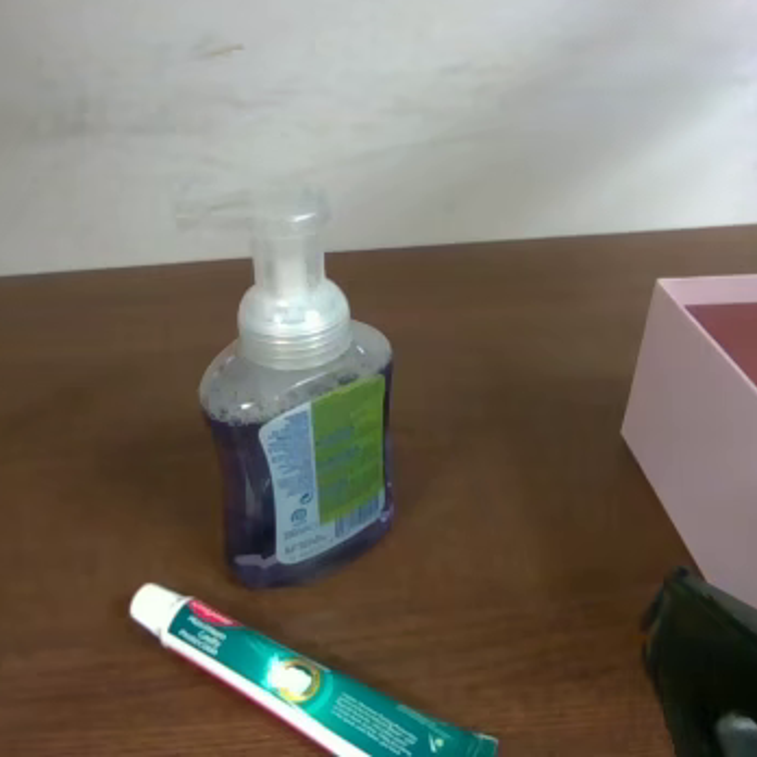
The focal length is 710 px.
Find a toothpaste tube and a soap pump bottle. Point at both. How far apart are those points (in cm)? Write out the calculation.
Toothpaste tube: at (342, 714), depth ~ 24.0 cm
Soap pump bottle: at (299, 379), depth ~ 25.6 cm
Offset in the image plane ~ 11.5 cm
Depth offset = 25.6 - 24.0 = 1.6 cm
Total distance = sqrt(offset in the image plane**2 + depth offset**2) = sqrt(11.5**2 + 1.6**2) = 11.6 cm
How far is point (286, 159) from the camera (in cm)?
57.6
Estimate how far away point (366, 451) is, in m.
0.288
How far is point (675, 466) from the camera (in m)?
0.323
